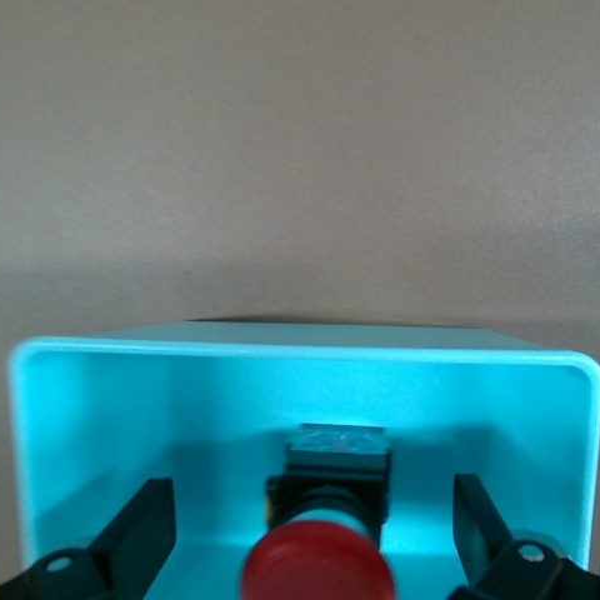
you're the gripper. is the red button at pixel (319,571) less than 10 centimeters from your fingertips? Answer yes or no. yes
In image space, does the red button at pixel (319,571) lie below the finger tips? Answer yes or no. Yes.
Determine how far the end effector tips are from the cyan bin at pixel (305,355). About 66 millimeters from the cyan bin at pixel (305,355).
